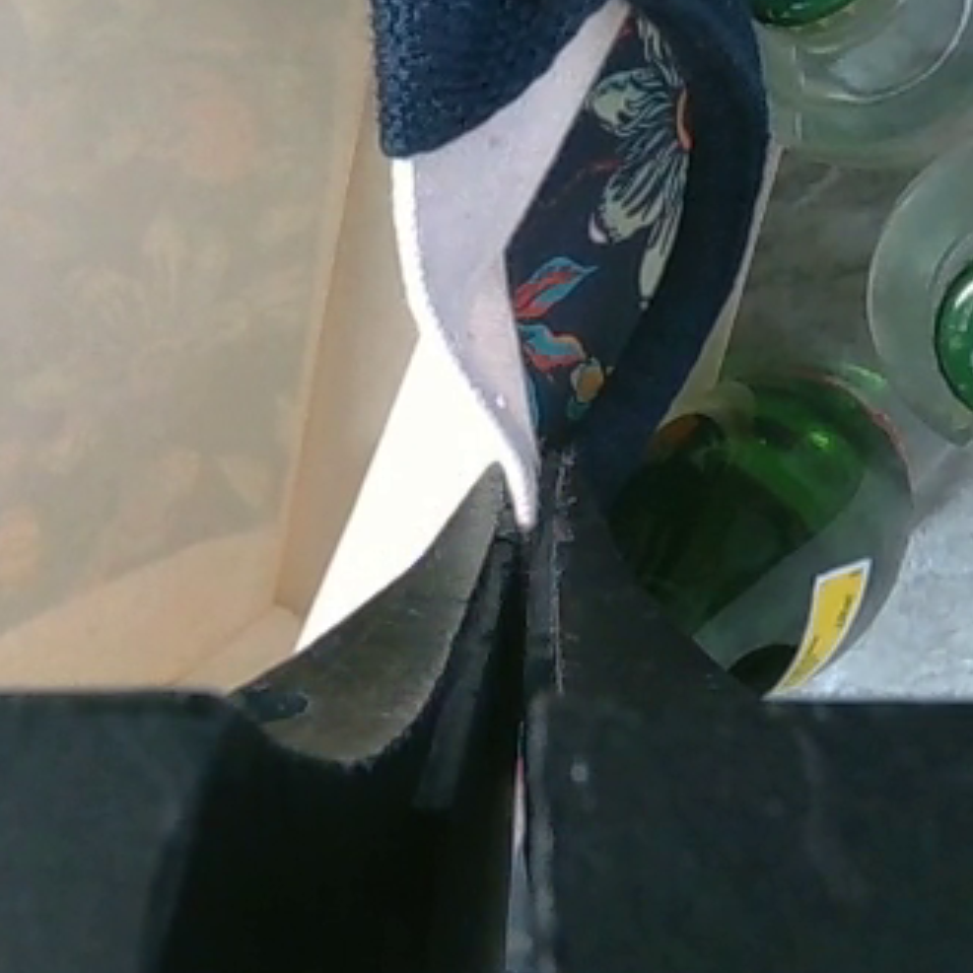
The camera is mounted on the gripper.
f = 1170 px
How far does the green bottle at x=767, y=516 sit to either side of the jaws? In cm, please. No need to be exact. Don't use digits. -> Four centimetres to the right
